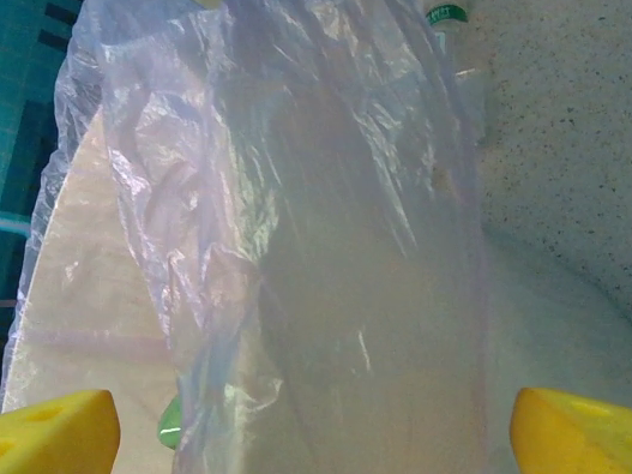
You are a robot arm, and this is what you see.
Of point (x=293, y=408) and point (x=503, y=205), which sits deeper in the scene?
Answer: Point (x=503, y=205) is farther.
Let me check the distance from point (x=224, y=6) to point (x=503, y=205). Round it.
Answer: approx 34 centimeters
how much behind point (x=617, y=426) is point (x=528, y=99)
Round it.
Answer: Looks like 31 centimeters.
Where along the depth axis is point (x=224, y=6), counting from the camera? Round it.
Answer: It's roughly 9 centimeters from the lens.
